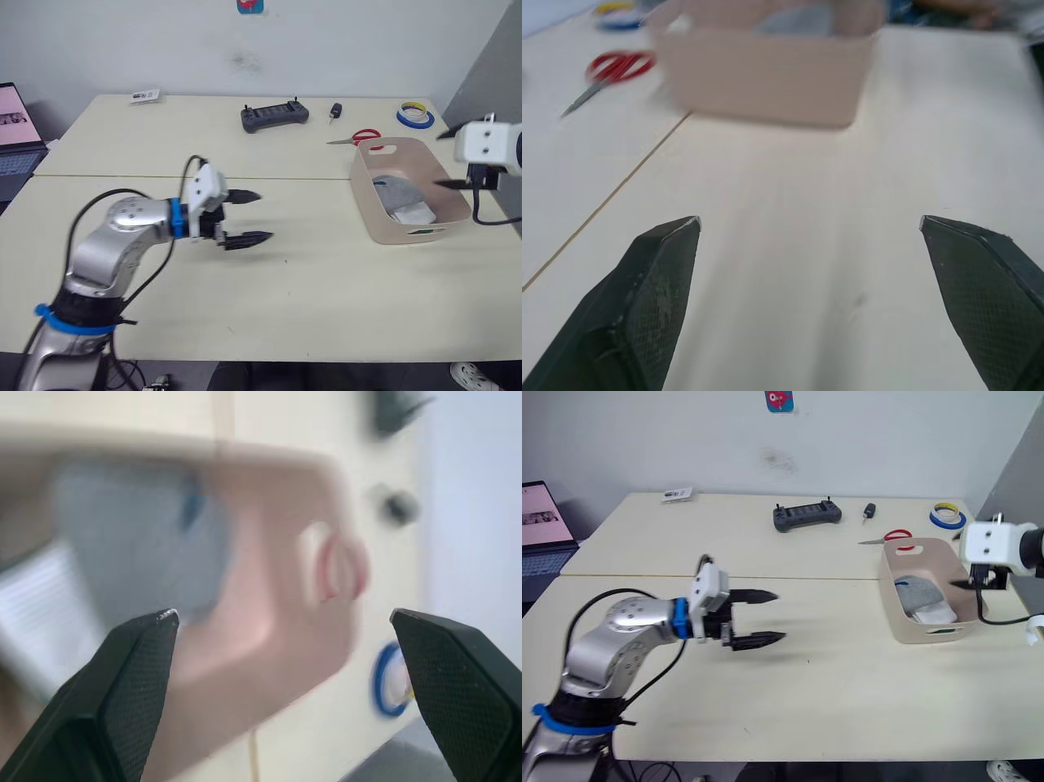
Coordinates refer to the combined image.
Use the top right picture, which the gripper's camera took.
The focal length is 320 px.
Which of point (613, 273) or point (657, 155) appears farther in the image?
point (657, 155)

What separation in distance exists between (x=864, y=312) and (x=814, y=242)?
0.218 ft

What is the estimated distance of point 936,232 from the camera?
0.091m

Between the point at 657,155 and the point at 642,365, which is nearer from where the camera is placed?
the point at 642,365

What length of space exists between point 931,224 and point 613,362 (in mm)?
86

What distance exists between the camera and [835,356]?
0.628ft

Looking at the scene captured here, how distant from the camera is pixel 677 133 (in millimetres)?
366

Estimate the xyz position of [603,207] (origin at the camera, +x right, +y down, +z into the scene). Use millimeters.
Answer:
(-163, 12, 288)

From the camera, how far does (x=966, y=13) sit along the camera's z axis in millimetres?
839

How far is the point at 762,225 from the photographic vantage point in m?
0.268

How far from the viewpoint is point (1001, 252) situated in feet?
0.220

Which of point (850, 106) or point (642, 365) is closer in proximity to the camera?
point (642, 365)

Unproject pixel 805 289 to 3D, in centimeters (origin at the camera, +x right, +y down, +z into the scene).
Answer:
(1.5, 6.7, 22.4)

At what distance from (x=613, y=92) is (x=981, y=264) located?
0.468m

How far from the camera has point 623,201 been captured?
0.964 ft

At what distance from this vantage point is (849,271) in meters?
0.233

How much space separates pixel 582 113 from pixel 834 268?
0.358 metres
